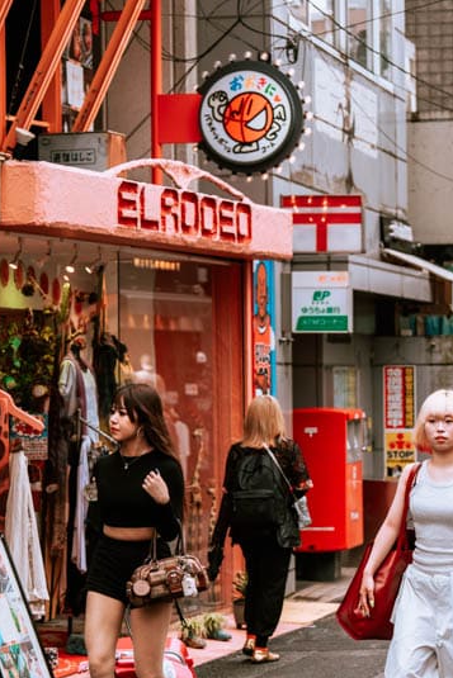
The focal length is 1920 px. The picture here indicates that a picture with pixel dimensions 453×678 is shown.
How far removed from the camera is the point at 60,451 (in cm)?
1370

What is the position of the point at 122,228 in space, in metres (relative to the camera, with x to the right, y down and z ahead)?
(-0.73, -0.78, 13.51)

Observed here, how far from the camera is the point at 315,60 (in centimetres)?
1933

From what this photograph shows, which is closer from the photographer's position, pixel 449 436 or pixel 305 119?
pixel 449 436

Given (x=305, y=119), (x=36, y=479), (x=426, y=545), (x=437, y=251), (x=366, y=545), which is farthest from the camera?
(x=437, y=251)

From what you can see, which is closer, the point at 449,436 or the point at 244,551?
the point at 449,436

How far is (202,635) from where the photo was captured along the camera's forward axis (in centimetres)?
1461

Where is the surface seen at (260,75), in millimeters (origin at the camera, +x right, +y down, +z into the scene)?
(277, -2139, 15520)

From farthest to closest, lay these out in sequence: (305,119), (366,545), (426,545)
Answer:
(366,545) > (305,119) > (426,545)

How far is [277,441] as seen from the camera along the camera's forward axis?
1372 centimetres

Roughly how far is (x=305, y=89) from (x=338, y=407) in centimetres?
384

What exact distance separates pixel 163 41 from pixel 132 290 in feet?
10.7

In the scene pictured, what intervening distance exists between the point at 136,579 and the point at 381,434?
1412 cm

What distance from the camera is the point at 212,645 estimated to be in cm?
1459

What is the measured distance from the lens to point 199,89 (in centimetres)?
1603

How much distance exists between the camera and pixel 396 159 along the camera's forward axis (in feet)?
76.9

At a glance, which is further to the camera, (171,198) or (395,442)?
(395,442)

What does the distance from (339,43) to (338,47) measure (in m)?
0.08

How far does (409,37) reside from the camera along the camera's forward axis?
3000 centimetres

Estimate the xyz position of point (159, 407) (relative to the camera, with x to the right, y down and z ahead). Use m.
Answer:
(-0.32, 0.33, 9.32)

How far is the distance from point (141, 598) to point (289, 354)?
9.68 metres

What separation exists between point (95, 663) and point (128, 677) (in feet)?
1.90

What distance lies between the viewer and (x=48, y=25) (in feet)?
50.9
